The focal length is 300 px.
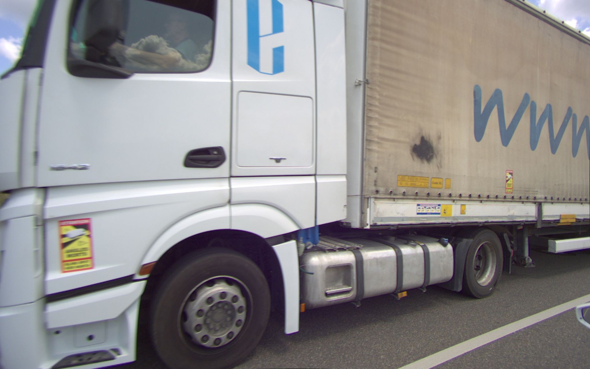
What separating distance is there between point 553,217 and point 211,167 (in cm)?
546

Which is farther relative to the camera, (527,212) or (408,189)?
(527,212)

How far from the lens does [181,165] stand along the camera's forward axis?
224 cm

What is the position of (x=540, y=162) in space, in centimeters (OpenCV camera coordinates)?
(378, -36, 470)

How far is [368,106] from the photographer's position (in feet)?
10.1

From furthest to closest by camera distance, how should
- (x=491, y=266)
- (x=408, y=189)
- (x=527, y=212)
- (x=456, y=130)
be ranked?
(x=527, y=212) → (x=491, y=266) → (x=456, y=130) → (x=408, y=189)

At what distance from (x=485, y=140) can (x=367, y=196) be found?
2.22m

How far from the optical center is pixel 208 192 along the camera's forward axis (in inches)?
90.7

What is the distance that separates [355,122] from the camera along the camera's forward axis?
3000mm

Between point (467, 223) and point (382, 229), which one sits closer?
point (382, 229)

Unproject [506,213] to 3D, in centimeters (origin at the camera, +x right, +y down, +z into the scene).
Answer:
(298, 37, 430)

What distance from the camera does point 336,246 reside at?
3.20m

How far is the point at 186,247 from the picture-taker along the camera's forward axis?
2206mm

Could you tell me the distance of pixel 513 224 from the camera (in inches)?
172

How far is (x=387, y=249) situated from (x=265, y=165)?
1.88 meters

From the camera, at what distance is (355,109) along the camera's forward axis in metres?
2.98

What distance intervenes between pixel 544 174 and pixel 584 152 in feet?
4.60

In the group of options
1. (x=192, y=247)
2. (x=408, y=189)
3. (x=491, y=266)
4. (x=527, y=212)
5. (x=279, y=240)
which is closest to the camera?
(x=192, y=247)

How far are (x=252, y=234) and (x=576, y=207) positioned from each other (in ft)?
19.6

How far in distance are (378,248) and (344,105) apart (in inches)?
66.2

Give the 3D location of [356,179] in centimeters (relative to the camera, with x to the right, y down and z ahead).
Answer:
(58, -7, 298)

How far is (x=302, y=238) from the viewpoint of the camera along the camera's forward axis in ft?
8.76
